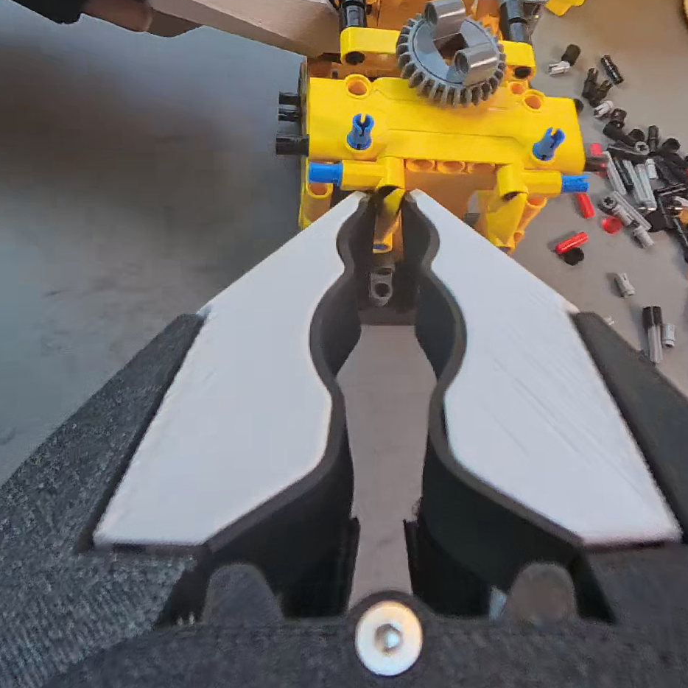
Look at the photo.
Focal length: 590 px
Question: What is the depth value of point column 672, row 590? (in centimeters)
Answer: Point column 672, row 590 has a depth from the camera of 6.1 cm.

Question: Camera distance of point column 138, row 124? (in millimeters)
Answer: In this image, the depth of point column 138, row 124 is roughly 236 mm.

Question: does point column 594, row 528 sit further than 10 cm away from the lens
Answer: Nope.

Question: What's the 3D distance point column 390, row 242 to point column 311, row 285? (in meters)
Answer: Point column 390, row 242 and point column 311, row 285 are 0.069 m apart.

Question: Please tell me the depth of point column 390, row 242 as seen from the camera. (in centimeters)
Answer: The distance from the camera to point column 390, row 242 is 16.4 cm.

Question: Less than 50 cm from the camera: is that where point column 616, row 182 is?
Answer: Yep.

